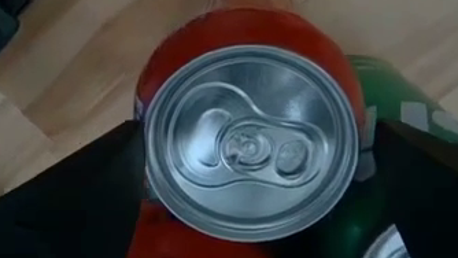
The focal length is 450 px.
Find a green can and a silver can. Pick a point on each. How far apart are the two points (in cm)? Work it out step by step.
Green can: at (354, 228), depth ≈ 12.1 cm
Silver can: at (254, 129), depth ≈ 10.5 cm
Offset across the image ≈ 4.1 cm
Depth offset = 12.1 − 10.5 = 1.6 cm
Distance = √(offset across the image² + depth offset²) = √(4.1² + 1.6²) = 4.4 cm
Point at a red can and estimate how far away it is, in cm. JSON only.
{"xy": [167, 247], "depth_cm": 12.7}
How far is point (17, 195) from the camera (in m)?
0.07
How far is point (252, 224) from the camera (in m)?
0.11
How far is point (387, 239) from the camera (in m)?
0.11
